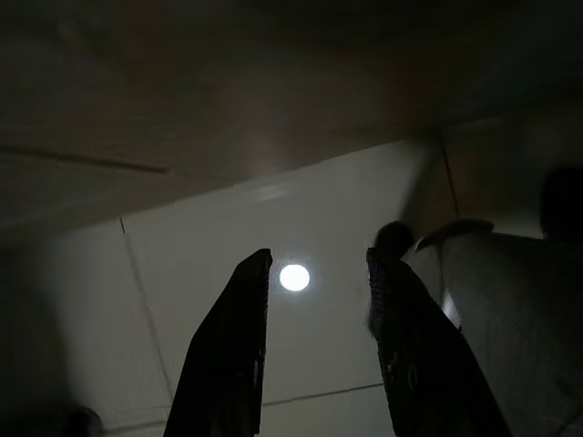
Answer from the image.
Query: distance from camera to the surface at (368, 165)? Tell me briefly.
Result: Around 60.9 cm.
Query: Checking: how far is the surface at (332, 255) from the surface at (88, 416)? Answer in a sentence.
Result: It comes to 65.4 cm.
Query: How far do you reckon the surface at (424, 156) is from the surface at (368, 165)? Tell me briefly.
Result: roughly 9.3 cm
